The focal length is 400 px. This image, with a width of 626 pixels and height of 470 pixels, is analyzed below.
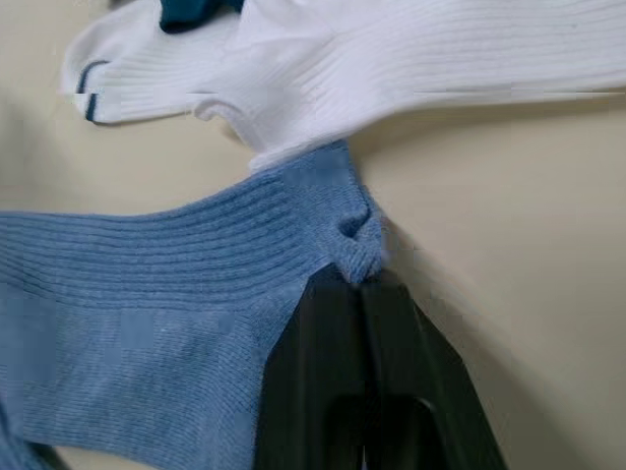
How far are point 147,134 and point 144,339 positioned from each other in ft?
0.298

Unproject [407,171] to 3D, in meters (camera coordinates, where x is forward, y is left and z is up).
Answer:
(0.111, -0.026, 0.018)

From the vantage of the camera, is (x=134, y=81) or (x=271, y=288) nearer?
(x=271, y=288)

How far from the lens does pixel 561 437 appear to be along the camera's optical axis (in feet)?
0.255

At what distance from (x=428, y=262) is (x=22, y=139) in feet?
0.699

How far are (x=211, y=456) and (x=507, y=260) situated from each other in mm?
85

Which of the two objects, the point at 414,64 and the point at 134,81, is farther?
the point at 134,81

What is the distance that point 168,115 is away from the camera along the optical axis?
169mm

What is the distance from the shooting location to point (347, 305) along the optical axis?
2.90 inches

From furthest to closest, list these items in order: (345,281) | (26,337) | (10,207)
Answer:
1. (10,207)
2. (26,337)
3. (345,281)

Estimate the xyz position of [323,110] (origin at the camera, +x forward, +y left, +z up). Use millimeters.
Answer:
(119, -3, 37)

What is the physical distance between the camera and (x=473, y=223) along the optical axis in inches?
3.94

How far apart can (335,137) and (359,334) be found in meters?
0.063

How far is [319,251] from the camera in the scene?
105 millimetres

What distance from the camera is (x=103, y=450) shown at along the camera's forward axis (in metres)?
0.111

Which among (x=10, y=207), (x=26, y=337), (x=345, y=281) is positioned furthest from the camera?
(x=10, y=207)

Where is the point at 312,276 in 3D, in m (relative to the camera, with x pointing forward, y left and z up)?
(0.091, 0.000, -0.009)

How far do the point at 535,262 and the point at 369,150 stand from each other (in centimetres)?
5.4

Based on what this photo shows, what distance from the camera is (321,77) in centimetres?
12.6

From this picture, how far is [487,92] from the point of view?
104 millimetres

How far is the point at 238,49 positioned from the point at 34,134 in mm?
127

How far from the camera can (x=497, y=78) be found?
10.5cm

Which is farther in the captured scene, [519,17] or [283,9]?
[283,9]
